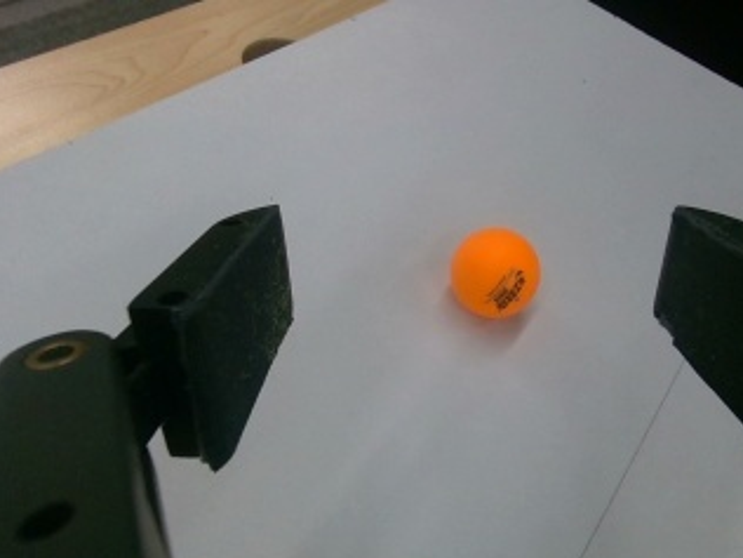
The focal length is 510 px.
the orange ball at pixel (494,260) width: 3.7 centimeters.
